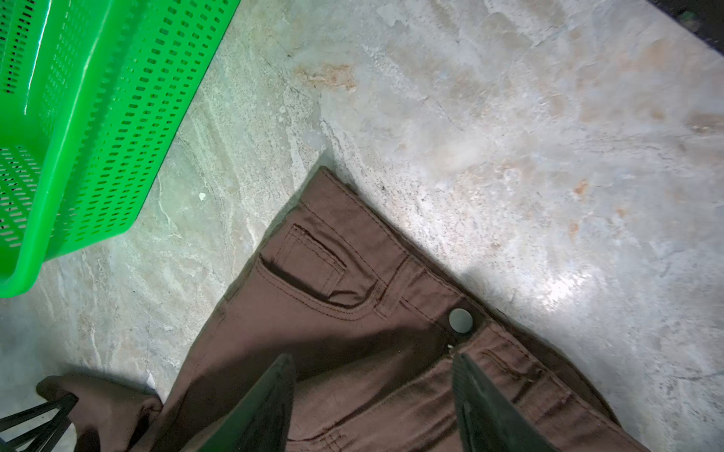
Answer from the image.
Looking at the gripper, is the metal button seen at (460,321) off to its left or its right?
right
I need the distance between the fingertips and the waistband seen at (364,219). Measure in inches.
4.9 inches
Forward gap along the gripper's pointing direction between gripper tips and the metal button seen at (460,321) in inches?
3.0 inches
